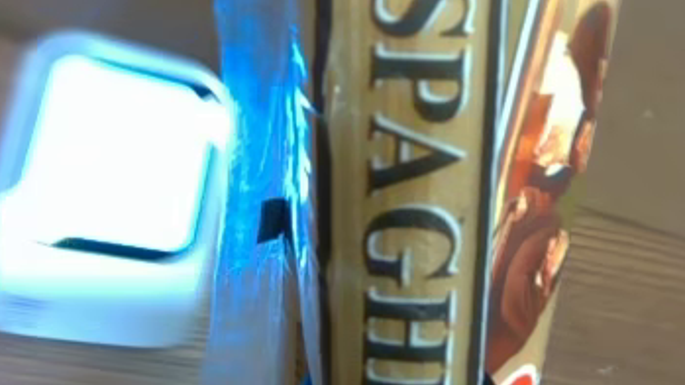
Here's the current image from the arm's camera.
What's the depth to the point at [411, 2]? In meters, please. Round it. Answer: 0.05 m.
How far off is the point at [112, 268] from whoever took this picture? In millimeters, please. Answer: 306 mm.
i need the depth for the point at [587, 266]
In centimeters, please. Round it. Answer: 47 cm.
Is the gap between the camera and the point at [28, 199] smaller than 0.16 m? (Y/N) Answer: N.
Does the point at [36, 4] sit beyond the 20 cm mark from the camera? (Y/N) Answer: Y.
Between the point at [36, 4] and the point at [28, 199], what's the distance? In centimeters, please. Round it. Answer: 16 cm.
